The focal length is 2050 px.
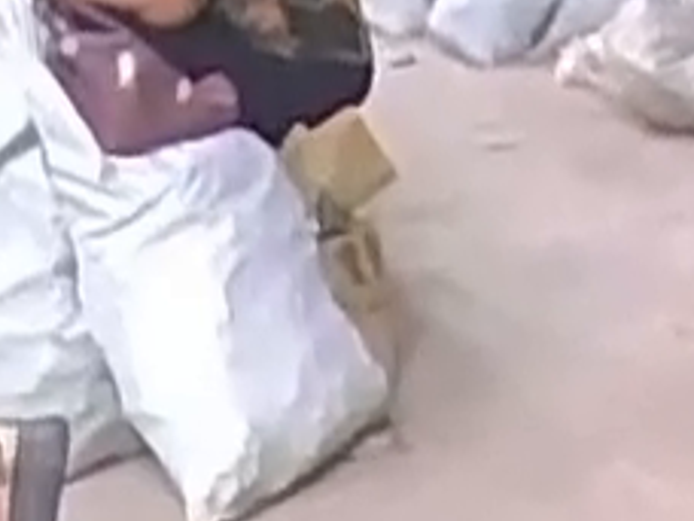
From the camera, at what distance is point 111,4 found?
2.806 meters

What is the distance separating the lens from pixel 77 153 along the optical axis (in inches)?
94.52

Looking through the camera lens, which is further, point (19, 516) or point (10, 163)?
point (10, 163)

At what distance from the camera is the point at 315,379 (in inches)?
94.14

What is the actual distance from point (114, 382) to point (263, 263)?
233 mm

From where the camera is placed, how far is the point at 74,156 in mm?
2400

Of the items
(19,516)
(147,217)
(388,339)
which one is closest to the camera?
(19,516)

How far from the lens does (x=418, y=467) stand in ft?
8.024

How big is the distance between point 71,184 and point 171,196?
0.120 meters

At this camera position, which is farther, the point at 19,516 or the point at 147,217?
the point at 147,217

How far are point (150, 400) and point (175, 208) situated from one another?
228 millimetres

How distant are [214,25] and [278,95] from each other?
5.45 inches

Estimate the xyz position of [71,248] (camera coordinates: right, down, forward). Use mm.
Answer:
(-324, -14, 2400)

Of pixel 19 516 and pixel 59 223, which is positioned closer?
pixel 19 516

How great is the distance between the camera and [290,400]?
92.15 inches

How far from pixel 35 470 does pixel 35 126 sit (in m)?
1.451

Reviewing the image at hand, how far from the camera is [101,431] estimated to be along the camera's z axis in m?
2.382

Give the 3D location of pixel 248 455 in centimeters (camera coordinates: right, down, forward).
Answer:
(-11.4, 22.4, 237.4)

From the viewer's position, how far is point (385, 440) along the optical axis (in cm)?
254.2

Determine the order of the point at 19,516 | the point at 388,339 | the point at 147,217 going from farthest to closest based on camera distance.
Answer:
the point at 388,339 → the point at 147,217 → the point at 19,516

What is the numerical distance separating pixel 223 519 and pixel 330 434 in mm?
173

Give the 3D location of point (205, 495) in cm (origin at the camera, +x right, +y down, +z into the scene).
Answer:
(-16.2, 26.8, 235.2)

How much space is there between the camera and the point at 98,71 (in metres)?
2.379
